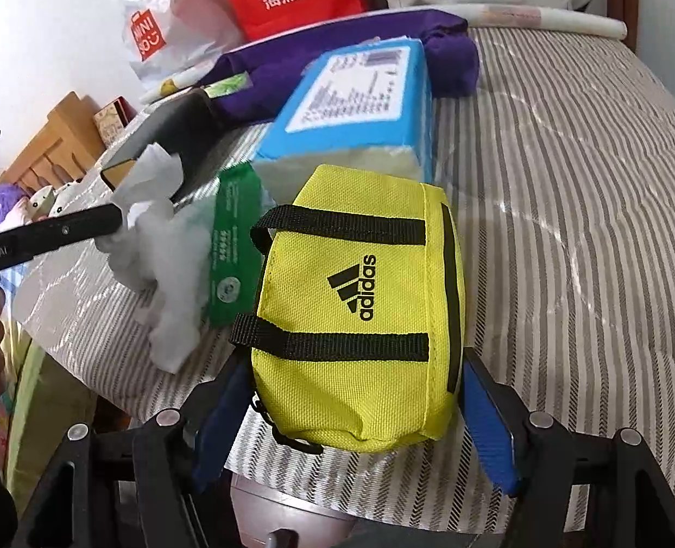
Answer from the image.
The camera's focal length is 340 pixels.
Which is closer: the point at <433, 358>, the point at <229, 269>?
The point at <433, 358>.

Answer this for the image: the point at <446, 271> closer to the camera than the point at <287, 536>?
Yes.

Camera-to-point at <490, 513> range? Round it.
0.10 m.

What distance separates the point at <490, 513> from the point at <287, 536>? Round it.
0.71 m.

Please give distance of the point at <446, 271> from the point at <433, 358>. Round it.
0.03 m.

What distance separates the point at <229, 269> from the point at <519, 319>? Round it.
0.17 m.

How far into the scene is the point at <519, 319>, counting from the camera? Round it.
0.14 m.

